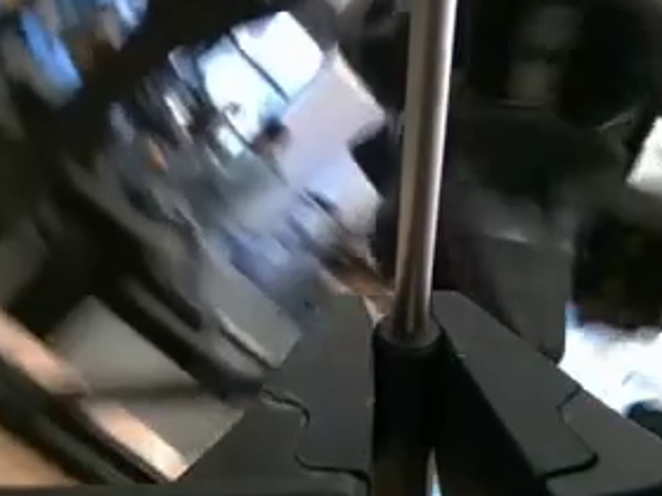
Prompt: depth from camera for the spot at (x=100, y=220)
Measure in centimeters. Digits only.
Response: 118.1

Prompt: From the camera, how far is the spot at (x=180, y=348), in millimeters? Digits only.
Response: 1257

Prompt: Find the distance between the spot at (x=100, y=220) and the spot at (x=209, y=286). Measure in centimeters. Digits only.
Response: 28.8

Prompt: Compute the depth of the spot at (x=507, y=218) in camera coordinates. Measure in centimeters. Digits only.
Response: 21.8

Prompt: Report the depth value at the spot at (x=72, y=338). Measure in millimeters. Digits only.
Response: 1230

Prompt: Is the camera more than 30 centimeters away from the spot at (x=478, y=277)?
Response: No.

